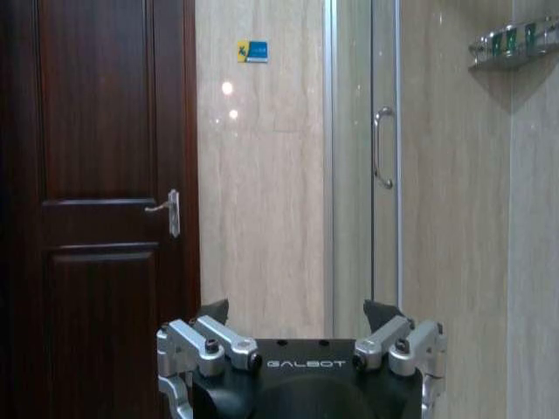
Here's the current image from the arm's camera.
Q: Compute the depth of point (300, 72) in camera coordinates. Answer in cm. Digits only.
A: 116.9
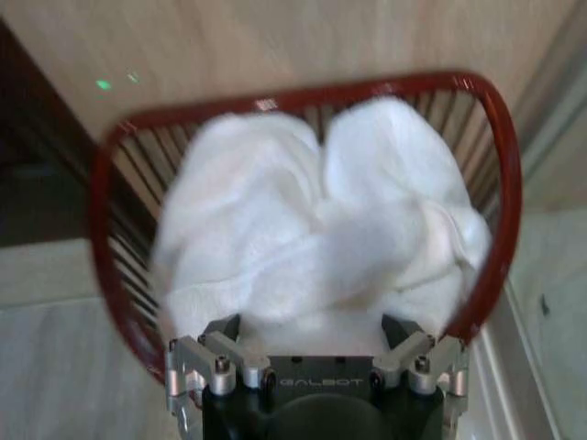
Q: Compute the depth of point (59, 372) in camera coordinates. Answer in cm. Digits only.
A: 64.6
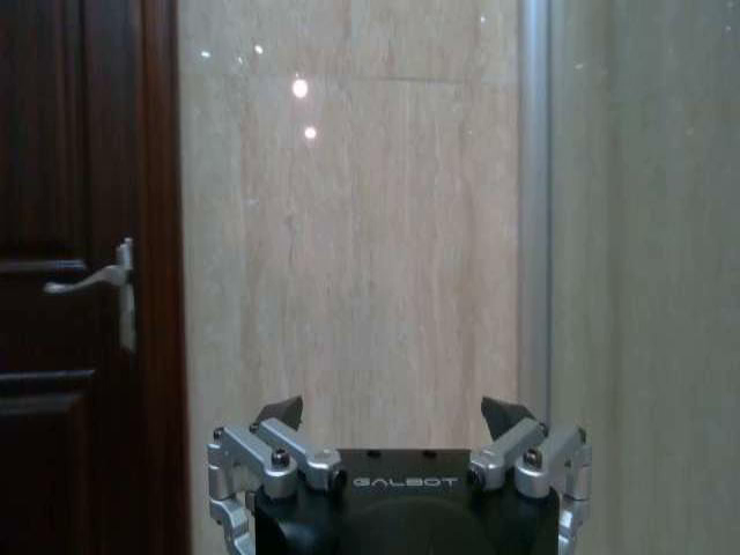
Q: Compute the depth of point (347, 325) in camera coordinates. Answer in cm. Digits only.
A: 59.7
